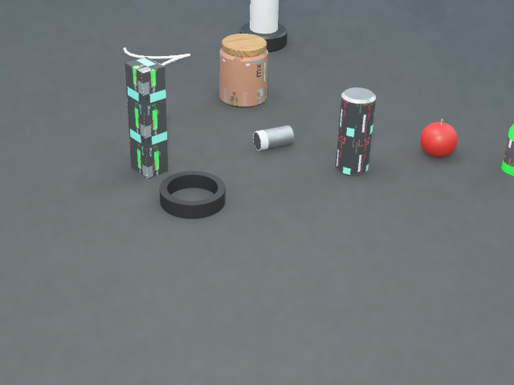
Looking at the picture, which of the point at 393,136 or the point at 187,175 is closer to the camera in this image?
the point at 187,175

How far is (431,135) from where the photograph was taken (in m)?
1.37

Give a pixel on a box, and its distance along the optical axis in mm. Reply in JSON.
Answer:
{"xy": [147, 116], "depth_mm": 1257}

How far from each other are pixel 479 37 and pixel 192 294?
3.617ft

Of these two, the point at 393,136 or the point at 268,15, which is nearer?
the point at 393,136

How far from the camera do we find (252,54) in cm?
148.4

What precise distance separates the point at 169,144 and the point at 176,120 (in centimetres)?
9.0

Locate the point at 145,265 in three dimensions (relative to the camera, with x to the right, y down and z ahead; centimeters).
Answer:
(-14.9, 9.7, 112.2)

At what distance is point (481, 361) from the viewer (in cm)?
98.1

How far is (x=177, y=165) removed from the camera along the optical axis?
1351 mm

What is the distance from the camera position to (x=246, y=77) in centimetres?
150.0

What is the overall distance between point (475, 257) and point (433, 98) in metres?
0.52

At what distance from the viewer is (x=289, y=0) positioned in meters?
2.06

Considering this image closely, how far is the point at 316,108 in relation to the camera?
1.54 m

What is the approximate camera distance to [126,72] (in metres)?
1.25

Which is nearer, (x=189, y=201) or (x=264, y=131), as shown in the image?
(x=189, y=201)

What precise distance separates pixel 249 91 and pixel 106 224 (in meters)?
0.44

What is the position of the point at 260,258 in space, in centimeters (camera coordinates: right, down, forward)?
(0.5, 9.0, 114.2)
